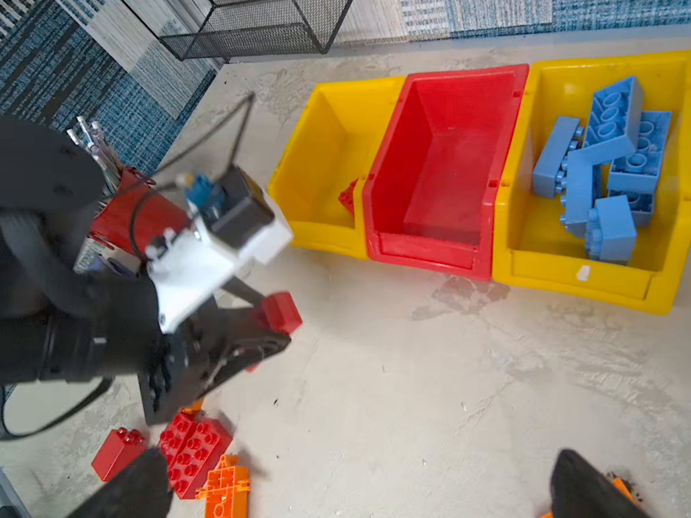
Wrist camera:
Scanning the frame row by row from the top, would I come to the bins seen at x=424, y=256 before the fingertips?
Yes.
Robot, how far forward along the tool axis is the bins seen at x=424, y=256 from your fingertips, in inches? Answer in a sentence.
Along the tool axis, the bins seen at x=424, y=256 sits beyond the tool tip by 10 in.
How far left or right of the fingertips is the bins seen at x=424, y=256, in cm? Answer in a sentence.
To line the gripper up with the bins seen at x=424, y=256, it needs to move 6 cm to the right.
